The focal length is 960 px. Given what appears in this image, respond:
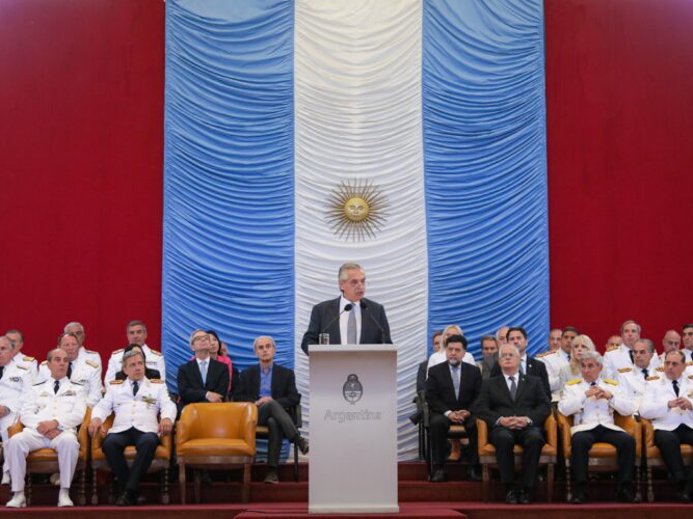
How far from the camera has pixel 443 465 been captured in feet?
23.3

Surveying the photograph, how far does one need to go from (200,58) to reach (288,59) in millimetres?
863

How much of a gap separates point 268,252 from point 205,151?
1174 mm

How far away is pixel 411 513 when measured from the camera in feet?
17.3

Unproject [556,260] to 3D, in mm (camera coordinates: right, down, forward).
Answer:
(2087, 5, 9497)

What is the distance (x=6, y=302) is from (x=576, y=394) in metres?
5.50

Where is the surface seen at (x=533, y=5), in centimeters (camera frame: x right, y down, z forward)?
(186, -253, 952)

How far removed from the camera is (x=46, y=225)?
9363mm

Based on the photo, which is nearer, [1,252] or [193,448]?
[193,448]

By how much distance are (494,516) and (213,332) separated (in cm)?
312

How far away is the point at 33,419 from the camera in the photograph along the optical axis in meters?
6.88

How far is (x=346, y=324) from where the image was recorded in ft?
18.3

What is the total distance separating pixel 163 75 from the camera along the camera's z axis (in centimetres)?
957

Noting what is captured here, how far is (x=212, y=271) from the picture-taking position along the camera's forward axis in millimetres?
9200

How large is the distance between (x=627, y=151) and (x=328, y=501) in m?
5.89

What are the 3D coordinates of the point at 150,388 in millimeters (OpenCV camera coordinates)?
(-1435, 946, 7010)

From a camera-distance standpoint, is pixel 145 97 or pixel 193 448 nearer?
pixel 193 448

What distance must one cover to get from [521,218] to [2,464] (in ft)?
17.0

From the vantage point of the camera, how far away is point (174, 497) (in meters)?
6.82

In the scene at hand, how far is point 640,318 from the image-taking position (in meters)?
9.45

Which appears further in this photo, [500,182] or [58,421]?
[500,182]
